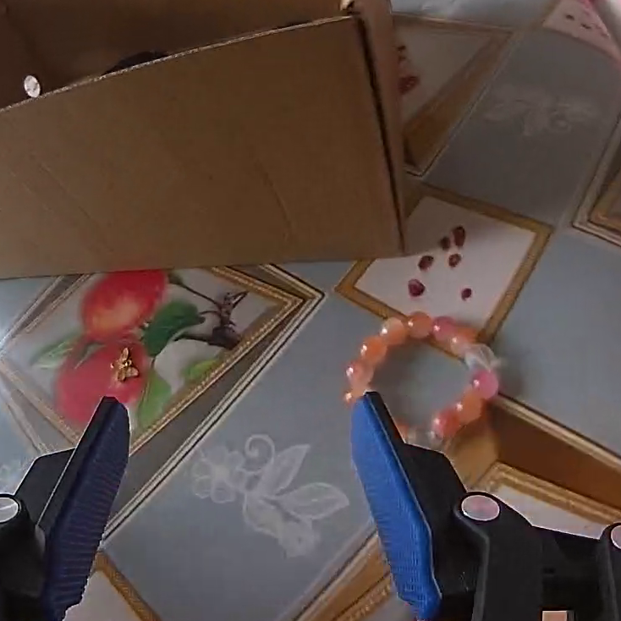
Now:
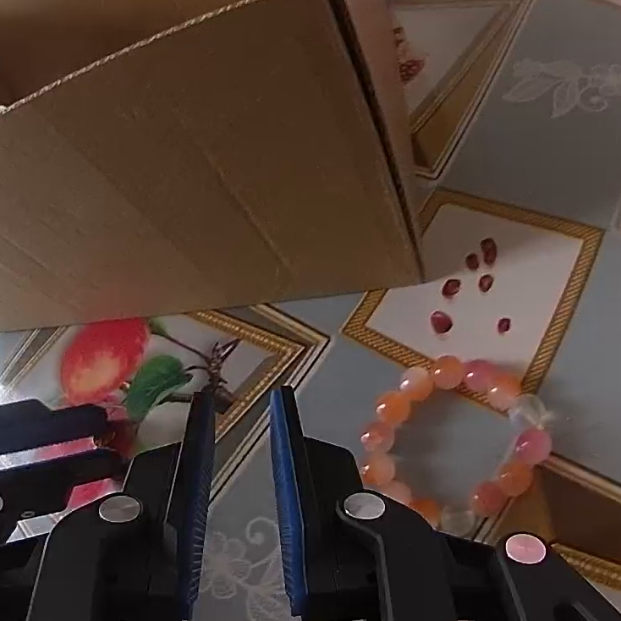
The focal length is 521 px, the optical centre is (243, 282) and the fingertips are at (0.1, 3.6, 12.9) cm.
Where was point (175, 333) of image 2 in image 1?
[191, 283]
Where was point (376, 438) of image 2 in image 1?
[359, 372]
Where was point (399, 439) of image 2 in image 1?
[376, 373]
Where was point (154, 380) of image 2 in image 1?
[171, 321]
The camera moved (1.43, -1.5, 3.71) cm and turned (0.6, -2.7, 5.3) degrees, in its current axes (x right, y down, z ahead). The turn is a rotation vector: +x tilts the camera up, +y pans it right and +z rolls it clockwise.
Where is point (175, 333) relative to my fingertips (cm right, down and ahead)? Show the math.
Same point in image 1: (191, 283)
Lens distortion: small
Without the rotation = (191, 283) rotated by (-0.6, 2.7, -5.3) degrees = (216, 292)
Shift in x = 216 - 175 = 41 px
Pixels from centre = 216 - 243 = -27 px
Depth = (focal length * move right - pixels from centre * move ahead) / shift = (521 * 1.43 - (-27) * 3.71) / 41 = (745.03 - (-100.17)) / 41 = 845.2 / 41 = 20.6 cm
Right of the camera = (x - centre x) * depth / focal length = (175 - 243) * 20.6 / 521 = -2.7 cm
Down from the camera = (y - centre y) * depth / focal length = (333 - 282) * 20.6 / 521 = 2.0 cm
Offset = (right, down, depth) - fingertips = (-2.7, 2.0, 20.6) - (0.1, 3.6, 12.9) = (-2.8, -1.6, 7.7) cm
Between the fingers? no
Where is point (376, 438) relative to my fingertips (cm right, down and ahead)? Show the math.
Same point in image 1: (359, 372)
Lens distortion: too large to triangulate
Depth: about 13.7 cm
Right of the camera: about 3.7 cm
Down from the camera: about 4.3 cm
Offset = (right, down, depth) - fingertips = (3.7, 4.3, 13.7) - (0.1, 3.6, 12.9) = (3.6, 0.7, 0.8) cm
Between the fingers? maybe
